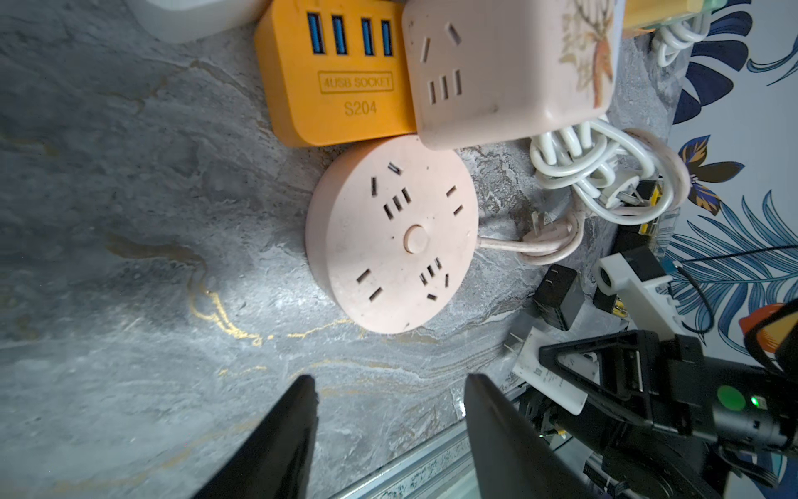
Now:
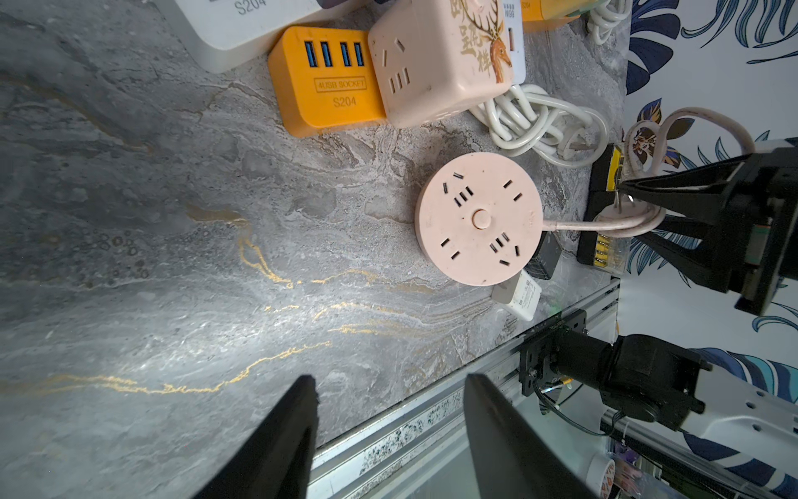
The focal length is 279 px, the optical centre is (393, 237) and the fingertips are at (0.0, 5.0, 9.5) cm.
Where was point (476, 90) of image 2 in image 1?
[566, 119]
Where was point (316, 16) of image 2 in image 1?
out of view
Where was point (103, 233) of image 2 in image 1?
out of view
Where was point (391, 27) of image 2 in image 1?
[444, 3]
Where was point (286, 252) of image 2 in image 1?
[256, 299]
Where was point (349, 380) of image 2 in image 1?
[323, 450]
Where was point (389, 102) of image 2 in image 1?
[425, 115]
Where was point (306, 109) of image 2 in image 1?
[303, 117]
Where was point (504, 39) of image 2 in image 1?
[610, 40]
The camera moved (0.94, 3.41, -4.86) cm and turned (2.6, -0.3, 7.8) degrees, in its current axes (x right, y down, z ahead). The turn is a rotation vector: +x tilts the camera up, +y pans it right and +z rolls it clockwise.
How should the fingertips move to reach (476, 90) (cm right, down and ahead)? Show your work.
Same point in image 1: (566, 119)
Lens distortion: small
With the camera's turn undone = (566, 119) rotated by (-2.6, 0.3, -7.8) degrees = (548, 111)
Parallax in x = 548 − 476 = 72 px
Pixels from centre = 548 − 393 = 155 px
Depth = (focal length × move right − pixels from centre × move ahead) / parallax = (279 × 0.94 − 155 × (-4.86)) / 72 = (262.26 − (-753.3)) / 72 = 1015.56 / 72 = 14.1 cm
Right of the camera ≈ 4.3 cm
Down from the camera ≈ -6.9 cm
Offset = (right, down, depth) − fingertips = (4.3, -6.9, 14.1) − (0.0, 5.0, 9.5) = (4.3, -11.9, 4.6) cm
Between the fingers? no
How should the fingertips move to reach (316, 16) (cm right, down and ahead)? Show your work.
Same point in image 1: out of view, so can't triangulate
Estimated depth ≈ 15.7 cm
Right of the camera ≈ -4.3 cm
Down from the camera ≈ -11.6 cm
Offset = (right, down, depth) − fingertips = (-4.3, -11.6, 15.7) − (0.0, 5.0, 9.5) = (-4.3, -16.6, 6.2) cm
Between the fingers? no
